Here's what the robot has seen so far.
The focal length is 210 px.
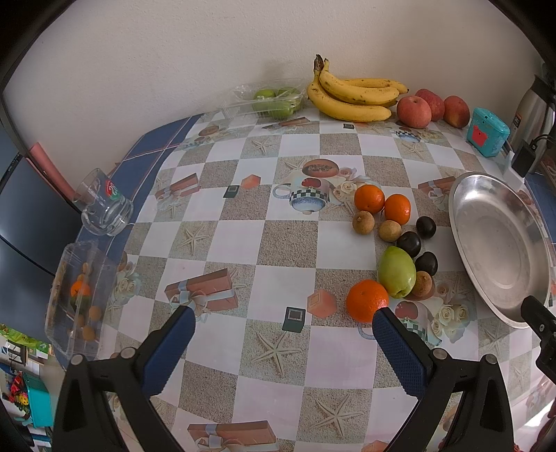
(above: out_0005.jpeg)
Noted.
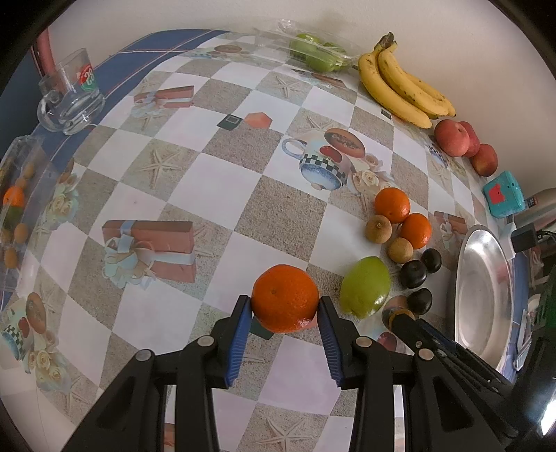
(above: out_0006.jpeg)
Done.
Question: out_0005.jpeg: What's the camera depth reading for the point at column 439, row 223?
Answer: 21.8 centimetres

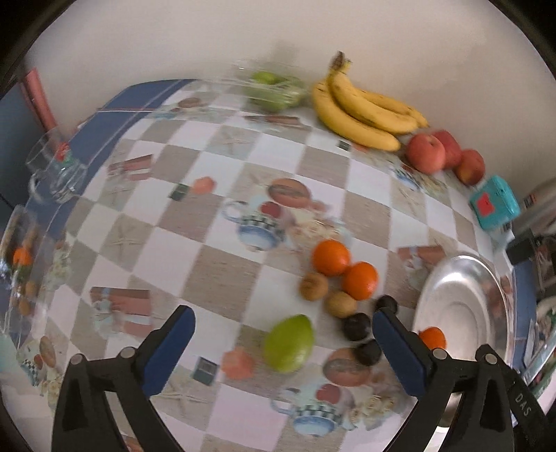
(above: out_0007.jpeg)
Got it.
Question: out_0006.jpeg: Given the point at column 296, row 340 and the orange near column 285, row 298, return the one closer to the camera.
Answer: The orange near column 285, row 298

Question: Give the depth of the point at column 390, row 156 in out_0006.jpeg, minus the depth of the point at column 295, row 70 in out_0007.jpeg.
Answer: -9.1 centimetres

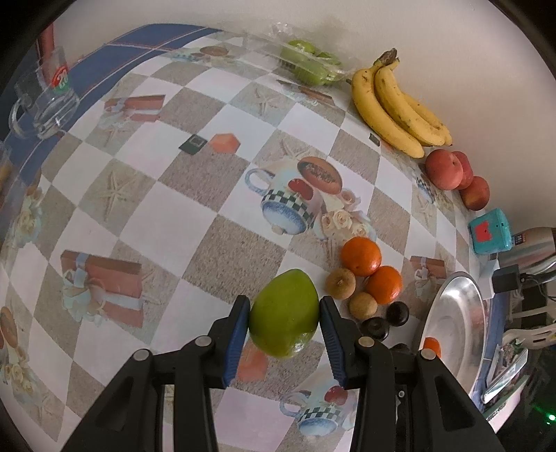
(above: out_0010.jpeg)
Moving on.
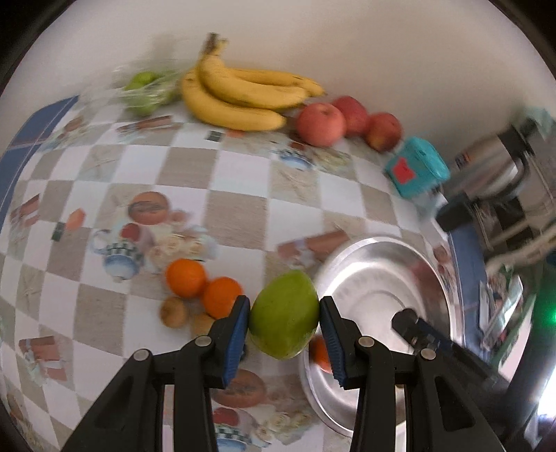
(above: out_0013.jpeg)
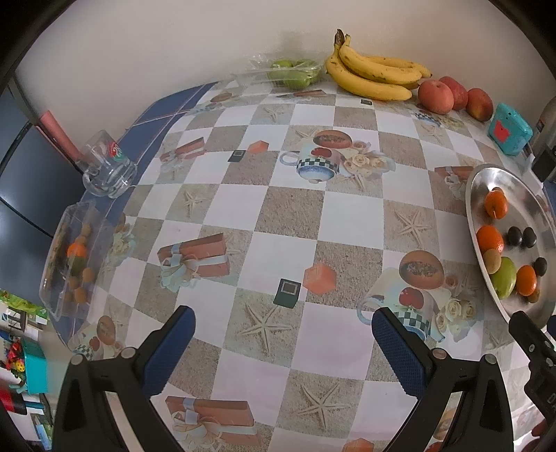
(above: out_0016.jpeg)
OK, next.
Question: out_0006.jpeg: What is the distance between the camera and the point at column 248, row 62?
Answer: 23.9 centimetres

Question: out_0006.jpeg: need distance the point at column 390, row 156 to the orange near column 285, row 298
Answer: 23.1 centimetres

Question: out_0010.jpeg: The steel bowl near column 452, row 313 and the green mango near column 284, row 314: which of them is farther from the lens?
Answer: The steel bowl

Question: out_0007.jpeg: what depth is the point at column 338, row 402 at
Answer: 15.7 centimetres

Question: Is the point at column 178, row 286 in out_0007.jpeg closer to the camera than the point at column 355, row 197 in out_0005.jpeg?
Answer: Yes

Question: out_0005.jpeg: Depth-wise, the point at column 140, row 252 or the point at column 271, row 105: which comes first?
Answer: The point at column 140, row 252

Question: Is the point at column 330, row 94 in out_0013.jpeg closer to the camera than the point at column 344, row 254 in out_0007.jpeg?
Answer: No

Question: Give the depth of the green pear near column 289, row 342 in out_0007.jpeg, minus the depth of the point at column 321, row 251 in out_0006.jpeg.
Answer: -2.7 centimetres

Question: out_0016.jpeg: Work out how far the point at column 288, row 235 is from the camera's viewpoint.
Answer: 21.2 centimetres

